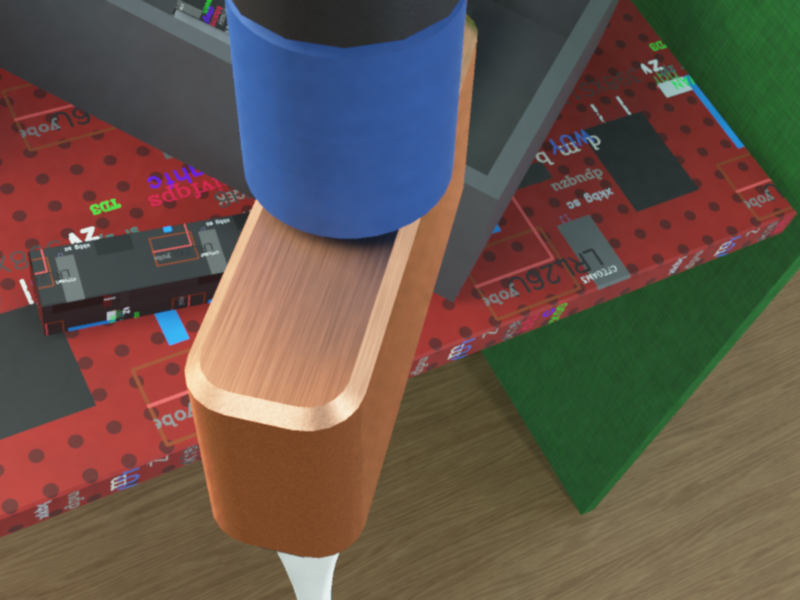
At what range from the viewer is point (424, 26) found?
21.5 centimetres

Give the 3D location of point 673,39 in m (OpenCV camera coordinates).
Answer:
(0.241, -0.230, 1.065)

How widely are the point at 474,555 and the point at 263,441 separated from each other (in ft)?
4.049

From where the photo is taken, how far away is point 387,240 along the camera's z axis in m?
0.257

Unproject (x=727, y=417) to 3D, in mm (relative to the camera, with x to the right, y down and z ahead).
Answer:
(436, 156, 1608)

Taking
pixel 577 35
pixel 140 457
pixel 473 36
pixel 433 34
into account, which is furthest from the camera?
pixel 577 35

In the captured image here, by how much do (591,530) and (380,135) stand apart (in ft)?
4.301

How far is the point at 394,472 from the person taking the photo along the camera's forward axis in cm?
147.1

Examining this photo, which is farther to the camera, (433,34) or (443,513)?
(443,513)

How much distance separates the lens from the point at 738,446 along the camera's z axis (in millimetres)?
1587

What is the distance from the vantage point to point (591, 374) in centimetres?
136.4

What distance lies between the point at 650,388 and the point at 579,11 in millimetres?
456

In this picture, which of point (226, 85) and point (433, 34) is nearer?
point (433, 34)

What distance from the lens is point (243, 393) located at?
9.12 inches

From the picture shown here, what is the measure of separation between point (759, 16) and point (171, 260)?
516 mm

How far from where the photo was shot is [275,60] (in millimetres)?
220

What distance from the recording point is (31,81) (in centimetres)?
86.7
